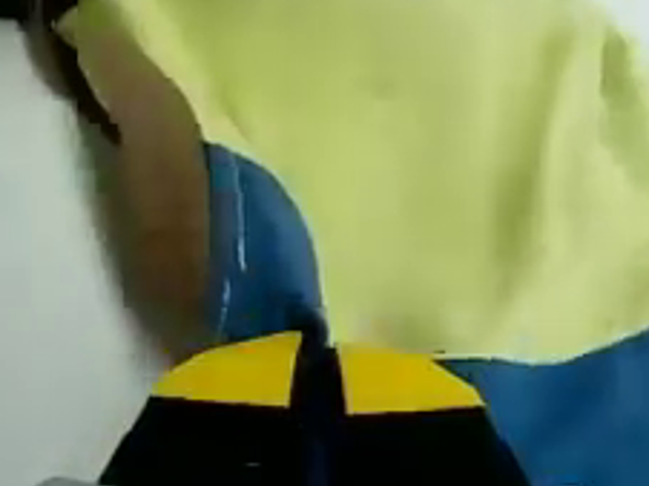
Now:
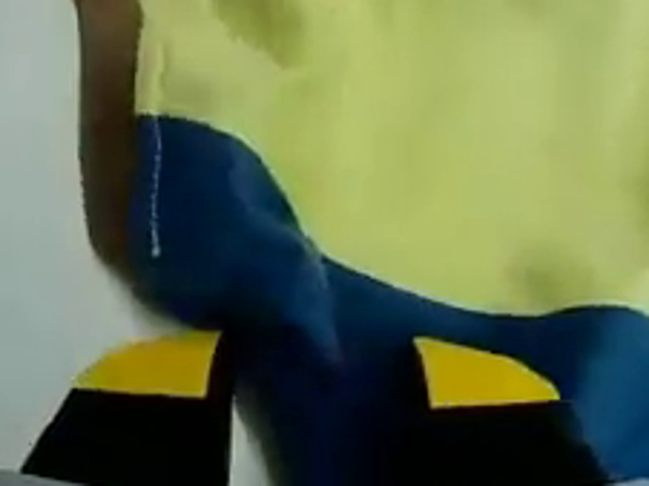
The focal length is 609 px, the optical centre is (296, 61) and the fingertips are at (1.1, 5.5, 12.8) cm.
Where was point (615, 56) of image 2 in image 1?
[465, 117]
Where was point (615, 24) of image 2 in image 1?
[463, 85]
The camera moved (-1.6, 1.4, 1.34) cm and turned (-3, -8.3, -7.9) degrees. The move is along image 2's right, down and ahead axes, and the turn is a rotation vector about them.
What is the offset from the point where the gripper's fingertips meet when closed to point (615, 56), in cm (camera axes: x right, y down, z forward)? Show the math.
Match in image 1: (465, 117)
Lens distortion: too large to triangulate
Depth: about 17.3 cm
Right of the camera: about 10.1 cm
Down from the camera: about -0.2 cm
From the fingertips = (right, down, depth) - fingertips = (10.1, -0.2, 17.3) - (1.1, 5.5, 12.8) = (9.0, -5.7, 4.5) cm
Between the fingers? no
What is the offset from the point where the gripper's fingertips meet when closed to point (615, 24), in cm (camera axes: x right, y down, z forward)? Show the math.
Match in image 1: (463, 85)
Lens distortion: too large to triangulate
Depth: about 17.8 cm
Right of the camera: about 10.4 cm
Down from the camera: about -1.2 cm
From the fingertips = (right, down, depth) - fingertips = (10.4, -1.2, 17.8) - (1.1, 5.5, 12.8) = (9.3, -6.7, 5.0) cm
Between the fingers? no
